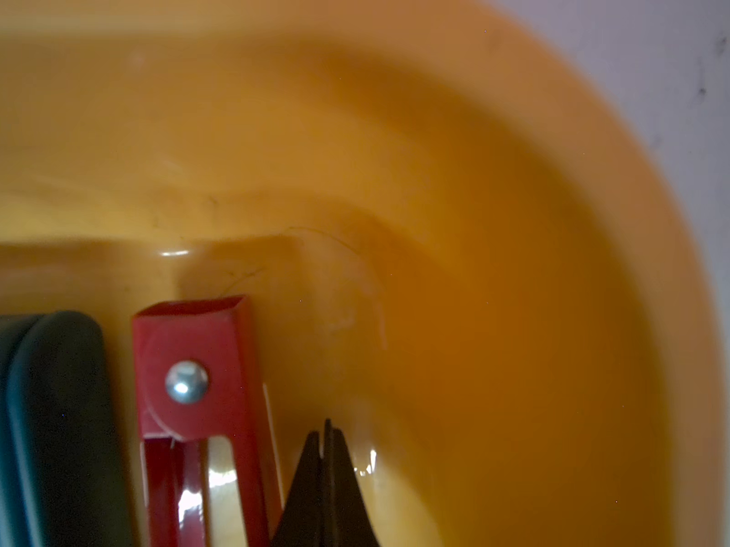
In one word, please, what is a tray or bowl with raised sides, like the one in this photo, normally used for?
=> Holding
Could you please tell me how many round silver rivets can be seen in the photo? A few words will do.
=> Just one rivet
At what distance from the camera does the point at (339, 470) appear in cm?
=> From where the picture was taken, the point at (339, 470) is about 7.2 cm away.
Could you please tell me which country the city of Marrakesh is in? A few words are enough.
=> It is in Morocco
the depth at the red bar near (194, 361) in cm?
=> The range from the camera to the red bar near (194, 361) is 7.1 cm.
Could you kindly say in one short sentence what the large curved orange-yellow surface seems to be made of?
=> It seems to be made of smooth, shiny plastic.
Could you tell me how far apart the point at (131, 499) and the point at (363, 336) really are in cm?
=> Measured in 3D, the distance from the point at (131, 499) to the point at (363, 336) is 9.1 cm.
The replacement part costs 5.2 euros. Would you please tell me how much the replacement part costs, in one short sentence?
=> The replacement part costs 5.2 euros.
Find the distance between the point at (166, 479) and the red bar near (194, 361). (Unit: cm)
=> Measured point to point, the point at (166, 479) and the red bar near (194, 361) are 4.2 cm apart.
